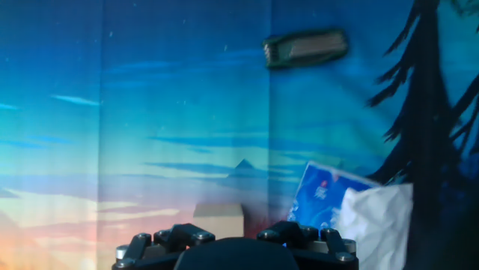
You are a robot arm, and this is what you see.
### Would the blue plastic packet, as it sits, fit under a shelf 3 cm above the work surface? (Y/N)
N

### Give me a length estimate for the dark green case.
The longest visible dimension of the dark green case is 10.7 cm.

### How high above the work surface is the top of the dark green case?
The top of the dark green case is 1.7 cm above the work surface.

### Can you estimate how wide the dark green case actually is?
The real-world width of the dark green case is close to 4.4 cm.

